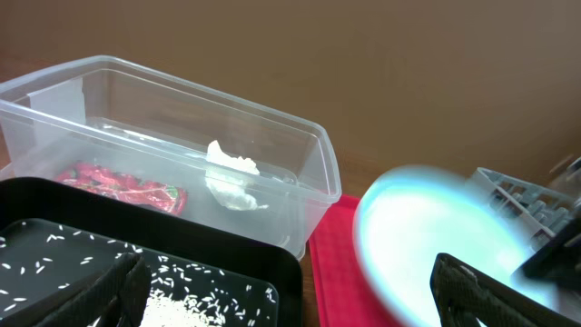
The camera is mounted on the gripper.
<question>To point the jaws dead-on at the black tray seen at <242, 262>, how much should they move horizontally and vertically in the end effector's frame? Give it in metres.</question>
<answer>Left by 0.047 m and down by 0.139 m.</answer>
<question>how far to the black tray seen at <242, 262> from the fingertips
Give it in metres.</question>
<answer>0.206 m.</answer>
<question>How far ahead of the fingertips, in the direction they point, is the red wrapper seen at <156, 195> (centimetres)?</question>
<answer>20.2 cm.</answer>
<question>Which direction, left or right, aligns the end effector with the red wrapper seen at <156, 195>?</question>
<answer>Left.</answer>
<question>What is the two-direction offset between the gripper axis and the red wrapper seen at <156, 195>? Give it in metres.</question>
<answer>Left by 0.147 m and down by 0.100 m.</answer>
